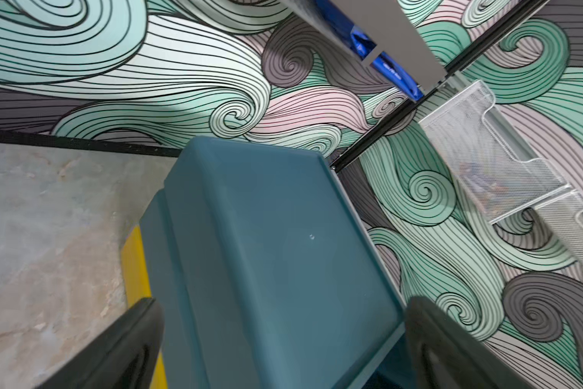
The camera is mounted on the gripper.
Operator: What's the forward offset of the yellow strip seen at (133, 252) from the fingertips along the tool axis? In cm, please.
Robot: 16.4
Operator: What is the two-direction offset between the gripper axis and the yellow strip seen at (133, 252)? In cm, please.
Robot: 17.8 left, then 13.9 down
